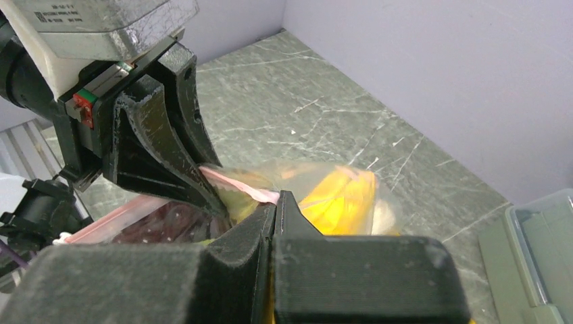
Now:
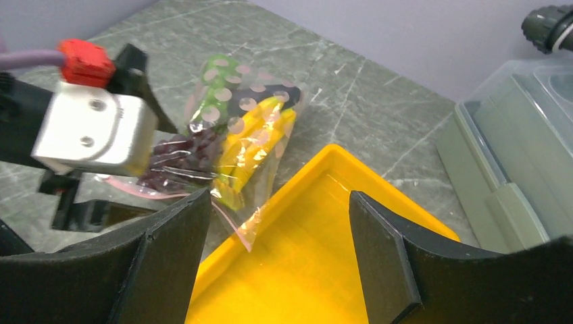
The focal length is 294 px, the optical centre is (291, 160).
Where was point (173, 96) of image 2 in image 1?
[246, 139]
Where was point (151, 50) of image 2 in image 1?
[234, 91]
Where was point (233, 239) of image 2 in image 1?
hidden
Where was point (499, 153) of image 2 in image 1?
[543, 270]
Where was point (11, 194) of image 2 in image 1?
[104, 200]
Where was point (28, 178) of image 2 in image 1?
[118, 191]
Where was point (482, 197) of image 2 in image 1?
[519, 306]
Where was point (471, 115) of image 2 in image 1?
[520, 223]
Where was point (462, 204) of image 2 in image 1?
[495, 305]
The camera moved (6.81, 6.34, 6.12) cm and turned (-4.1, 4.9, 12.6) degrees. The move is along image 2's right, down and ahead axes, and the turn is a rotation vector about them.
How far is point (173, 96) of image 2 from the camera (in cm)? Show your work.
In image 1: (246, 139)
Lens distortion: small
Without the rotation = (246, 139) rotated by (4.1, -4.9, -12.6) degrees = (214, 131)
Disparity in x = 214 - 173 = 41 px
Pixels from centre = 214 - 291 = -77 px
Depth = (focal length × move right - pixels from centre × move ahead) / disparity = (294 × 6.81 - (-77) × 6.12) / 41 = (2002.14 - (-471.24)) / 41 = 2473.38 / 41 = 60.3 cm
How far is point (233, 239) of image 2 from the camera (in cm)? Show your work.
In image 1: hidden, so can't triangulate
Depth ≈ 39.2 cm
